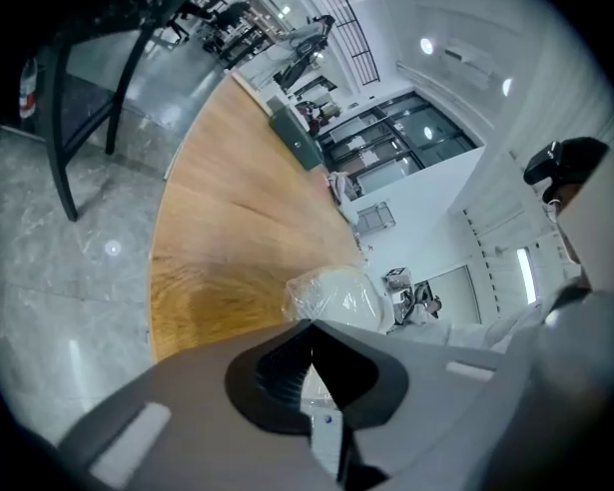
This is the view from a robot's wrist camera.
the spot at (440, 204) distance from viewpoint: 247.9 centimetres
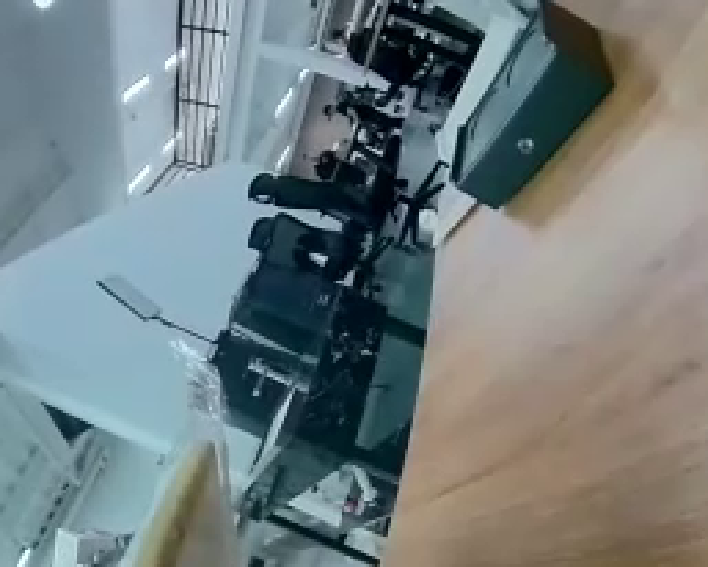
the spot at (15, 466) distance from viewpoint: 236.8 centimetres
